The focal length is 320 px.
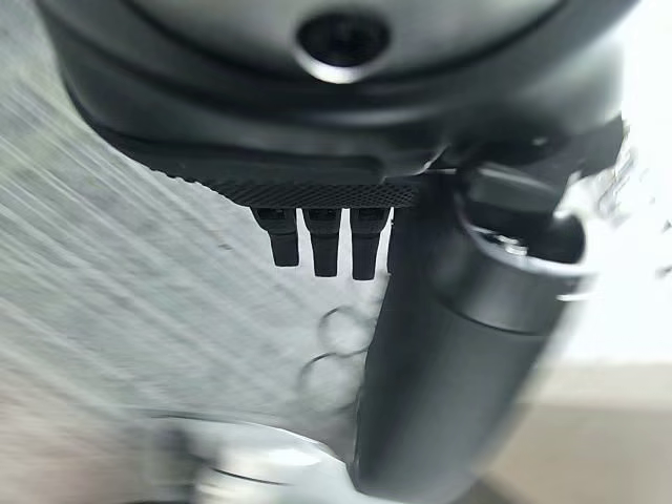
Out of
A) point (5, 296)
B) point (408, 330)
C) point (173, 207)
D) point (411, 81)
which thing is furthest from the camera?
point (173, 207)

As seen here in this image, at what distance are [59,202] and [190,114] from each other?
2.287 ft

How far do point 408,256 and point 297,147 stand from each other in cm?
3.2

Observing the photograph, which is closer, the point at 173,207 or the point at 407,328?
the point at 407,328

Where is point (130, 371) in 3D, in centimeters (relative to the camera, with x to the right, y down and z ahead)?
(-36.5, 17.6, 52.8)

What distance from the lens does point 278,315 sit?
2.167ft

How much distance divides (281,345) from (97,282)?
337mm

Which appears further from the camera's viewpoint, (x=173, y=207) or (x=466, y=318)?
(x=173, y=207)

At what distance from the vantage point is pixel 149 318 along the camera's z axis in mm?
560

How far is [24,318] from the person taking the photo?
48.8cm

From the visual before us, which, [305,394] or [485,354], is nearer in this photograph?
[485,354]

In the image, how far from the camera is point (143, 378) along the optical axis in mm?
532

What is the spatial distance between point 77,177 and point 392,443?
72.8cm

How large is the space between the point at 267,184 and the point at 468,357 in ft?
0.183

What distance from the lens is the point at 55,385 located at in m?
0.481

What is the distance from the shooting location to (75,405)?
0.485 m

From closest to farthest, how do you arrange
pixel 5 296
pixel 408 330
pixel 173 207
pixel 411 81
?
pixel 411 81 < pixel 408 330 < pixel 5 296 < pixel 173 207

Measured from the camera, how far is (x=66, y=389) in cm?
48.7

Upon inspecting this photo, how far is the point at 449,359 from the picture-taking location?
2.65 inches

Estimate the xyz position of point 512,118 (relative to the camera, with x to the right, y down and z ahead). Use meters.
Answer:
(0.025, -0.023, 0.050)

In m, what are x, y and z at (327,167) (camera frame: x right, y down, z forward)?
(-0.004, -0.018, 0.057)

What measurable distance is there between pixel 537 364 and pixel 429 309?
25 millimetres

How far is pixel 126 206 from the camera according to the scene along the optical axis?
1.938 ft
